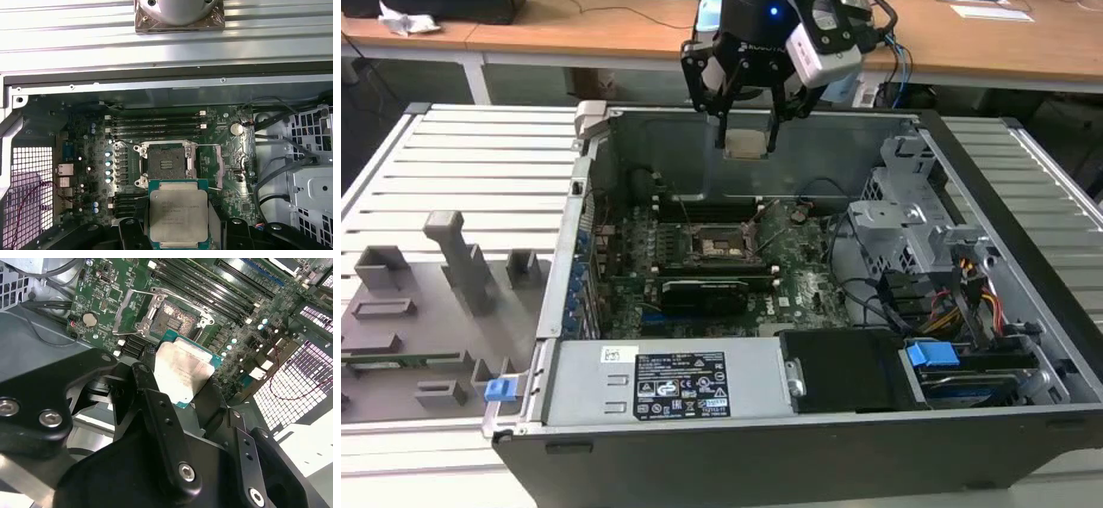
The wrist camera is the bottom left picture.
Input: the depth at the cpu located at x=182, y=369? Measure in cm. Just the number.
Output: 14
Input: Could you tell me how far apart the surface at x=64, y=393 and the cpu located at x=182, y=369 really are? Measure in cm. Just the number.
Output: 8
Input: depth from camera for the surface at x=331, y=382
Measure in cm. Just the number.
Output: 22
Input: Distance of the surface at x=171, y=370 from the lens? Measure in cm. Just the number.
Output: 14
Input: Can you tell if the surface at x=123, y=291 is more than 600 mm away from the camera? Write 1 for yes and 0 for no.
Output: 0
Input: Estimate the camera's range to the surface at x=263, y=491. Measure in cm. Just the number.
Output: 7
